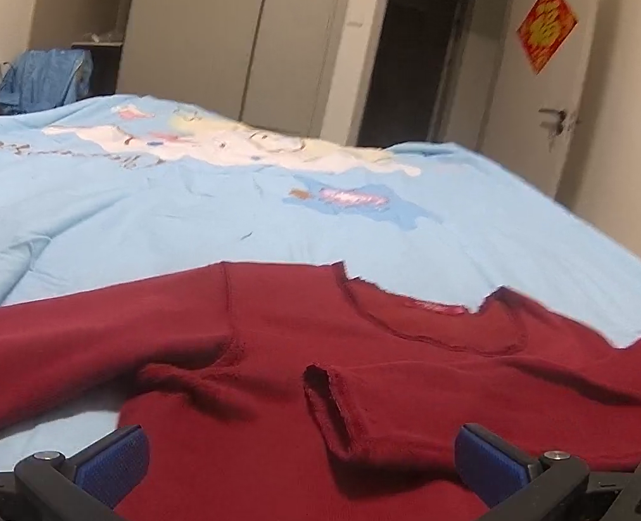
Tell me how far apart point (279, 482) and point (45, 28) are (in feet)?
10.238

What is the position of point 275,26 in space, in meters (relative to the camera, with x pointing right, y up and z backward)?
(-0.257, 1.412, -2.600)

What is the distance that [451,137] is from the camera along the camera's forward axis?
405.5cm

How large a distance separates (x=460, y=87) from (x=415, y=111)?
571 millimetres

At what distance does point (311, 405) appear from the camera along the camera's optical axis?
0.246 metres

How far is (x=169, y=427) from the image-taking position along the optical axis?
209mm

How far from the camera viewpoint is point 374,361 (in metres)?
0.308

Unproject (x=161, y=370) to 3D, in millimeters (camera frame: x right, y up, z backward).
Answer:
(-82, -56, -232)

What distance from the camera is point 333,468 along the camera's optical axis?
0.212 meters

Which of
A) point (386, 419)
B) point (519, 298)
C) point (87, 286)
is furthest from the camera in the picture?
point (519, 298)

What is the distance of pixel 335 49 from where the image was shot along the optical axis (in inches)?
105.02

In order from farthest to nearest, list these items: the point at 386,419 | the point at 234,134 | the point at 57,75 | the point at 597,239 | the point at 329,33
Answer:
the point at 329,33 → the point at 57,75 → the point at 234,134 → the point at 597,239 → the point at 386,419

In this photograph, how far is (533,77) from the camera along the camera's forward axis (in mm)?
2294

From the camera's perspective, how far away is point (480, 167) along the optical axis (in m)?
1.305

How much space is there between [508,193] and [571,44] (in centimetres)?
155.8

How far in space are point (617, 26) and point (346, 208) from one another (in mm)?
2479

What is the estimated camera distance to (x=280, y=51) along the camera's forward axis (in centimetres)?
265.3

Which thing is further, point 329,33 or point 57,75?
point 329,33

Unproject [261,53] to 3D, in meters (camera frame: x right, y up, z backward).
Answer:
(-0.342, 1.248, -2.650)

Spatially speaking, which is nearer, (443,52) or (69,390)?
(69,390)

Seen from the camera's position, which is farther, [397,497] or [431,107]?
[431,107]

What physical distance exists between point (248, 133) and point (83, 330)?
1.238 m

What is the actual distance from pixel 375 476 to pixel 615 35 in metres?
2.854
